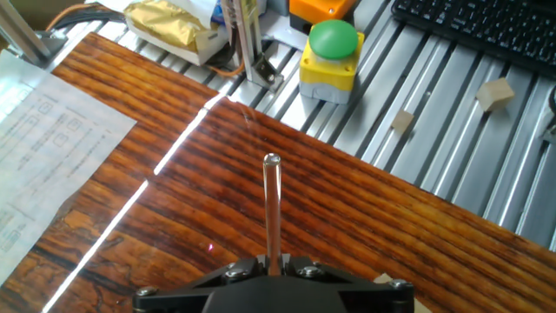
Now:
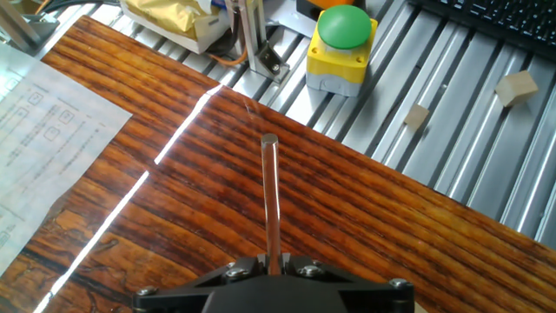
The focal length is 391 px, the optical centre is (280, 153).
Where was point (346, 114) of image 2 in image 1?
[337, 119]
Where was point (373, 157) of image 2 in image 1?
[362, 159]
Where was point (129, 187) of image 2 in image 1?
[135, 188]
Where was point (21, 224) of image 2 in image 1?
[31, 224]
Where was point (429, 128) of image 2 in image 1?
[415, 131]
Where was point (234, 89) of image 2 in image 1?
[233, 97]
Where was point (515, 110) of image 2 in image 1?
[495, 115]
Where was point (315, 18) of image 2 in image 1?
[307, 33]
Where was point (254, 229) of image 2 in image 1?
[251, 226]
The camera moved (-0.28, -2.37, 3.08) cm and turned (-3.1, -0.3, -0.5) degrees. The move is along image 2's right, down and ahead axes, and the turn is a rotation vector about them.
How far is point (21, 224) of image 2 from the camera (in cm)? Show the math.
In image 1: (31, 224)
Lens distortion: small
Corrected for the turn = (31, 224) rotated by (3.1, 0.3, 0.5) degrees = (35, 200)
Parallax in y = 200 - 224 = -24 px
Pixels from centre = 200 - 153 = 47 px
Depth = (focal length · move down - pixels from centre · move ahead) / parallax = (391 · (-2.37) - 47 · 3.08) / (-24) = (-926.67 - 144.76) / (-24) = -1071.43 / (-24) = 44.6 cm
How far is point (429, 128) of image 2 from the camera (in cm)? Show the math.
In image 1: (415, 131)
Lens distortion: small
Corrected for the turn = (415, 131) rotated by (3.1, 0.3, 0.5) degrees = (418, 111)
Parallax in y = 111 - 128 = -17 px
Pixels from centre = 111 - 153 = -42 px
Depth = (focal length · move down - pixels from centre · move ahead) / parallax = (391 · (-2.37) - (-42) · 3.08) / (-17) = (-926.67 - (-129.36)) / (-17) = -797.31 / (-17) = 46.9 cm
